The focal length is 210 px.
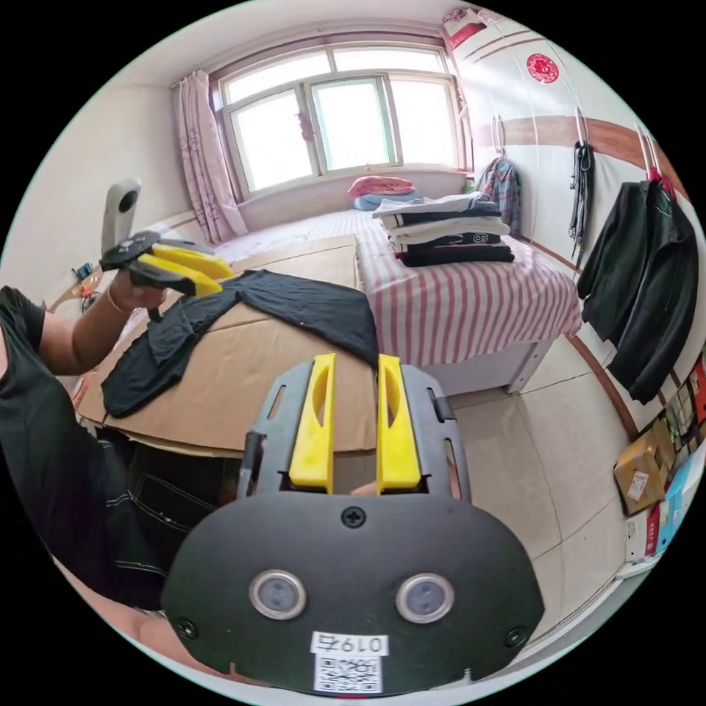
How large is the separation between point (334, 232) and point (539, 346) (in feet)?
4.845

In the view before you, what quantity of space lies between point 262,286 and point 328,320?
16.87 inches

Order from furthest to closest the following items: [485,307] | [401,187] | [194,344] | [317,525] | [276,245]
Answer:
[401,187] > [276,245] > [485,307] > [194,344] > [317,525]

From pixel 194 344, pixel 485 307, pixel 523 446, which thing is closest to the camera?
pixel 194 344

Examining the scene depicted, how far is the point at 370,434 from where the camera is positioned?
0.237 metres

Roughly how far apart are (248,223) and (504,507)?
4.009m

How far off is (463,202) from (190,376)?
90.3cm

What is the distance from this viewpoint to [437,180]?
2.174 metres

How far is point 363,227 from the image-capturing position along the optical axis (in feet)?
4.337

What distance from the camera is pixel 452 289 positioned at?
55.1 cm

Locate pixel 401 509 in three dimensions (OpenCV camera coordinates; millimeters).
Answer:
(13, 40, 45)

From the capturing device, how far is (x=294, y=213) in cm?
251.0

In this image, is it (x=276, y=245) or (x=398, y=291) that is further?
(x=276, y=245)

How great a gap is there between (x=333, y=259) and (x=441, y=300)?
1.532 ft

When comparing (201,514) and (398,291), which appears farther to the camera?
(398,291)

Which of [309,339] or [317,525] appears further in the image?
[309,339]

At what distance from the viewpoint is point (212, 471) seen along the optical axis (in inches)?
16.08

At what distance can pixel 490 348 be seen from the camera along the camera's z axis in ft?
2.213

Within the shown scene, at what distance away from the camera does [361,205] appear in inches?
80.20

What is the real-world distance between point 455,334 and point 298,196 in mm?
3066

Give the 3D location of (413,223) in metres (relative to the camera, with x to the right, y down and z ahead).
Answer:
(0.204, -0.461, 0.604)

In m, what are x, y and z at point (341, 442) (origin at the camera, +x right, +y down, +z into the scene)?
(-0.015, 0.101, 0.236)

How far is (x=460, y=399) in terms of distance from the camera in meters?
1.023
